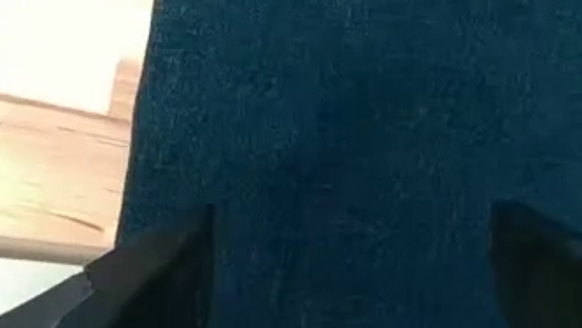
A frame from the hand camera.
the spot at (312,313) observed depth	15 cm.
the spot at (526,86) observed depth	15 cm.
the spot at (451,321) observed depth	15 cm.
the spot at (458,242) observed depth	15 cm.
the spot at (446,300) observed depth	15 cm.
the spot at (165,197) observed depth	15 cm.
